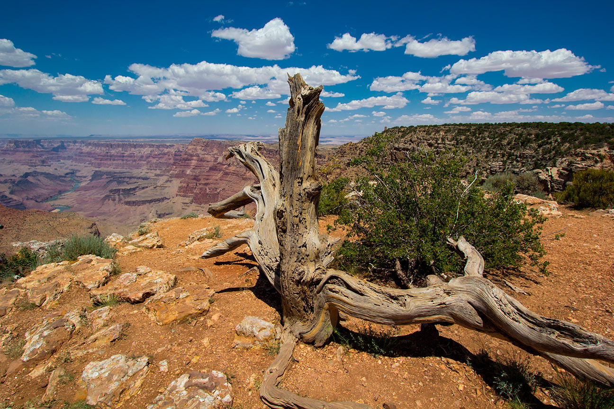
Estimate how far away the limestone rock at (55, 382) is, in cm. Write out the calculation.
Opposite edges: (61, 366), (43, 402)
Actual span ~ 42.0 cm
Span in pixels = sqrt((61 - 43)**2 + (402 - 366)**2) = 40 px
Focal length ~ 270 px
Depth = focal length * actual span / span in pixels = 270 * 42.0 / 40 = 283.5 cm
